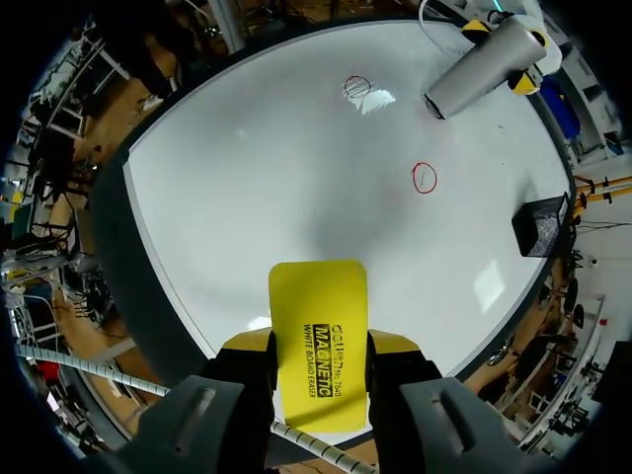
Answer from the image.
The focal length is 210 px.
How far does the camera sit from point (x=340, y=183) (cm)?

around 21.9 centimetres

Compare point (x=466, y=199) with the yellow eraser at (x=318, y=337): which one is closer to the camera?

the yellow eraser at (x=318, y=337)

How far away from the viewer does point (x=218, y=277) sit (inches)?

around 8.5 inches

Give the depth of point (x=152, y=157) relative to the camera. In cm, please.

around 21.6 centimetres

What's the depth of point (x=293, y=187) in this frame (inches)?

around 8.6 inches

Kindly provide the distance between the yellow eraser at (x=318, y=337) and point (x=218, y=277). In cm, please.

around 16.8 centimetres

